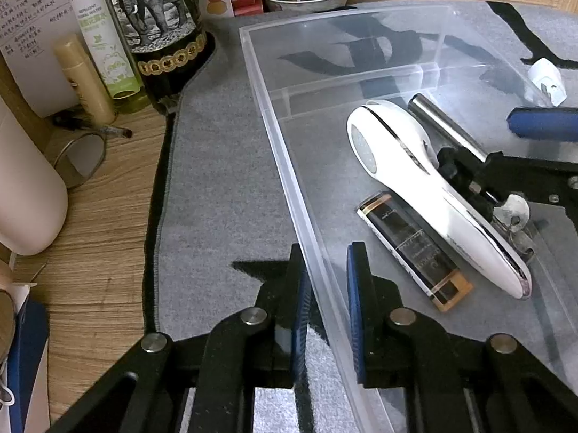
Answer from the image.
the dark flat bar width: 23 mm
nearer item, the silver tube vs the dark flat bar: the dark flat bar
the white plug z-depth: 247 mm
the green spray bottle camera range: 191 mm
